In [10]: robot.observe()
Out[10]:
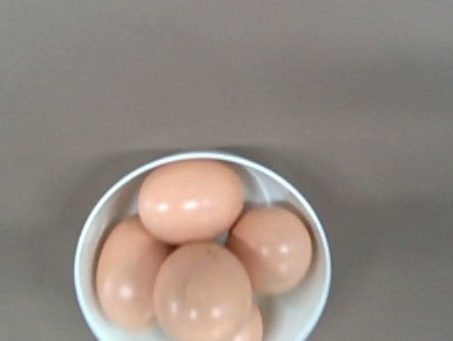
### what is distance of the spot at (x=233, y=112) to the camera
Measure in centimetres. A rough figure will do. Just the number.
32

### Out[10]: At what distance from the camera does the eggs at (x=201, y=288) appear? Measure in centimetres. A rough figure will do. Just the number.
27

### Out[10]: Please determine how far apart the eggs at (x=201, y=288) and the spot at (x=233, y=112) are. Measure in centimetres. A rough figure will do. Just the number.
10

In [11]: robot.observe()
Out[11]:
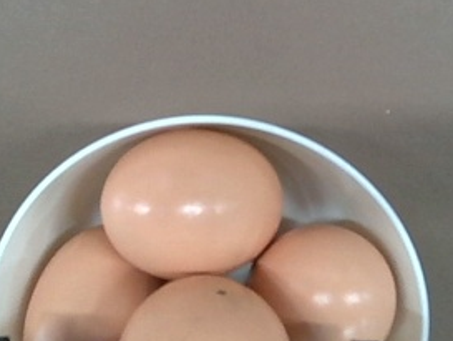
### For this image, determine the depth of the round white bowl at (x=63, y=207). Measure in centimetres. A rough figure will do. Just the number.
18

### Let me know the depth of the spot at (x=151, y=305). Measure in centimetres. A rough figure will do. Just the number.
16

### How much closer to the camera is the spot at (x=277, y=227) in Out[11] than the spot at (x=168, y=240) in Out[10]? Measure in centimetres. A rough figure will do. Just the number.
12

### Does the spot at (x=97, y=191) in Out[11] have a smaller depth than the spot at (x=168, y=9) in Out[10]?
yes

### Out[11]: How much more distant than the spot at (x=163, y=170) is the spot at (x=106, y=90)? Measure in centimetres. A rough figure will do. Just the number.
4

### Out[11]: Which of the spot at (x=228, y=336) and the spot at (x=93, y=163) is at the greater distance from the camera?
spot at (x=93, y=163)

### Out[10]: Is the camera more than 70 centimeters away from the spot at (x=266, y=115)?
no

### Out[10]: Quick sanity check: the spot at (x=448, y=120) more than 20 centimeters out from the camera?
yes

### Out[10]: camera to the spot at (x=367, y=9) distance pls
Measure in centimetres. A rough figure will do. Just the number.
31

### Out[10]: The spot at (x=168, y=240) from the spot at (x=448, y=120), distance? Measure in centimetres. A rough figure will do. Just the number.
15

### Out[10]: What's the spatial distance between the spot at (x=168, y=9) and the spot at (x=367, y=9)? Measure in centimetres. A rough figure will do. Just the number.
10

